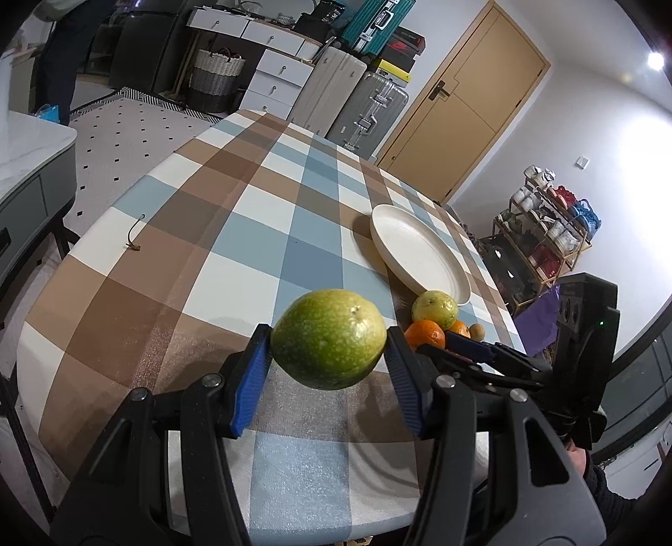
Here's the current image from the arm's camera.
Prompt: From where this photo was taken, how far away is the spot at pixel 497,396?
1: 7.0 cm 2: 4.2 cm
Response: 1

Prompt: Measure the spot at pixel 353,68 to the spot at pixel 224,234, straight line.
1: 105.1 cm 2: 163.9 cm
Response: 2

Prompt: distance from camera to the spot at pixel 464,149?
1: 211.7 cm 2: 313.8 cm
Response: 1

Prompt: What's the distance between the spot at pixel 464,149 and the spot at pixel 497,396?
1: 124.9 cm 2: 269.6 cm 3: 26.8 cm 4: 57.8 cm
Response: 2

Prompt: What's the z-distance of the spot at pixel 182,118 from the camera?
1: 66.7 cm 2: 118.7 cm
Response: 2

